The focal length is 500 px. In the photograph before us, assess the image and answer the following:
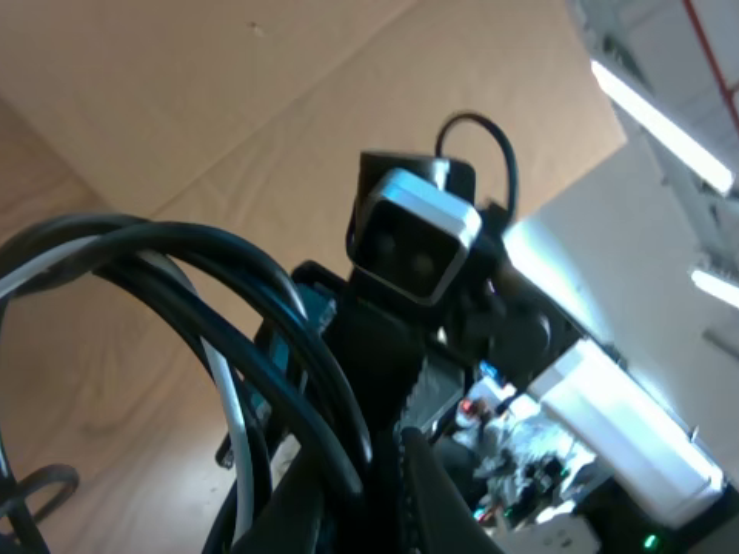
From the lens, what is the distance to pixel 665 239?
3.867 meters

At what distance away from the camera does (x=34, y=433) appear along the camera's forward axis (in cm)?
44.6

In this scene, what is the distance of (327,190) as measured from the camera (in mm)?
848

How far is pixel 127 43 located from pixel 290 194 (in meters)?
0.325

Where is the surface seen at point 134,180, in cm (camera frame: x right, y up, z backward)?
(-38.1, 15.6, -80.9)

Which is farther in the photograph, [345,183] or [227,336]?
[345,183]

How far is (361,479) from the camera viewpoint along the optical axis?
80mm

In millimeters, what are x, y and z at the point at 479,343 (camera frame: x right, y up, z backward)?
(63, -38, -287)

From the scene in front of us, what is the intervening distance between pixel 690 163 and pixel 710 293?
4.548 feet

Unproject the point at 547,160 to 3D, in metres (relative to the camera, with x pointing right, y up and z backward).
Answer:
(0.311, 0.203, -0.873)

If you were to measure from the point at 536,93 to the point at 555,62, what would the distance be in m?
0.054

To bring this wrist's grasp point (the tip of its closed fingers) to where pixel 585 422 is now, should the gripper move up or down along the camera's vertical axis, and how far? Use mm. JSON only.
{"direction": "down", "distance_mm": 63}

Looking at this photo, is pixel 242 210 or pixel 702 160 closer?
pixel 242 210

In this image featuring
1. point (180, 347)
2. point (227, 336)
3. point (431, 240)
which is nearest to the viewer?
point (227, 336)

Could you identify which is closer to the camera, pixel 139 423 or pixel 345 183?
pixel 139 423

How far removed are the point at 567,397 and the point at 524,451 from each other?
1.628 meters

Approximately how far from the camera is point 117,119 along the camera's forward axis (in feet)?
2.536

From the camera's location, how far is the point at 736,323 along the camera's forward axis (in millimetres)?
4198

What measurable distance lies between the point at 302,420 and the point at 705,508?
1.320 feet

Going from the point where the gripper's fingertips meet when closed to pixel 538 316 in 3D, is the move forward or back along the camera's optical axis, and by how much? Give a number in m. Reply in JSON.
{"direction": "forward", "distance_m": 0.194}

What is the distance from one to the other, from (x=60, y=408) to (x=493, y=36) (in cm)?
77.2

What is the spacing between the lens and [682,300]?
13.428ft

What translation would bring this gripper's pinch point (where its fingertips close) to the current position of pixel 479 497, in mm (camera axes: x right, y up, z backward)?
(400, -769, -1713)

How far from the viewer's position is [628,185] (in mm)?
3699

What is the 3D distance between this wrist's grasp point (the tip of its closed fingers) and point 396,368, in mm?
127

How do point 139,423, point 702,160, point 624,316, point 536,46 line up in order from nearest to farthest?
point 139,423
point 536,46
point 702,160
point 624,316

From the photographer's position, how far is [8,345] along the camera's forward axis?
480mm
